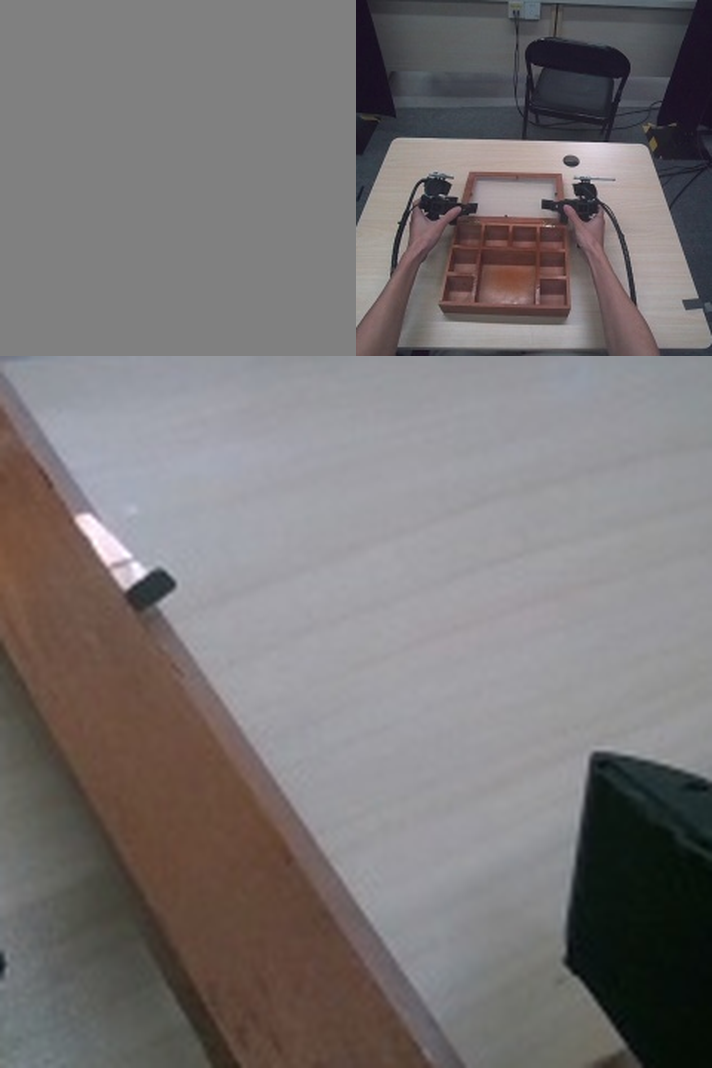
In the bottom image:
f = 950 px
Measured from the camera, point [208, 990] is 8 centimetres away.
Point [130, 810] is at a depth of 9 centimetres.
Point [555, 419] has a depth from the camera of 22 centimetres.
